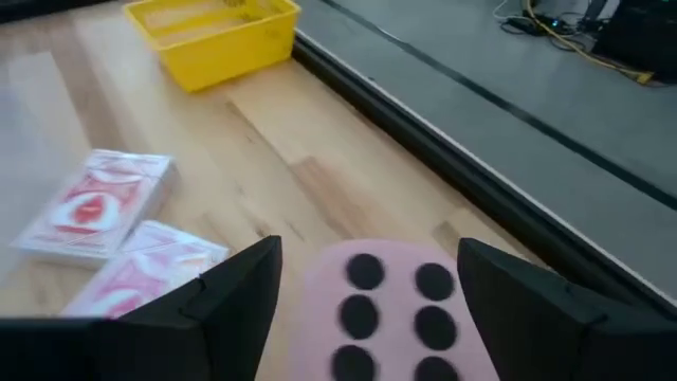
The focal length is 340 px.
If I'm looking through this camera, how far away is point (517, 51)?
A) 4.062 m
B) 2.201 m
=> B
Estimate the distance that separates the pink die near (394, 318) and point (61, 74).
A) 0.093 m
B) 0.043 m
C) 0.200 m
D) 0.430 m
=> D
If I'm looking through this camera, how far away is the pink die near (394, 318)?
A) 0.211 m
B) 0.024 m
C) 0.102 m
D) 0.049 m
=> A
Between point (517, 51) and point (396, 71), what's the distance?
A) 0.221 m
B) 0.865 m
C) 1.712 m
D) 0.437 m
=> B
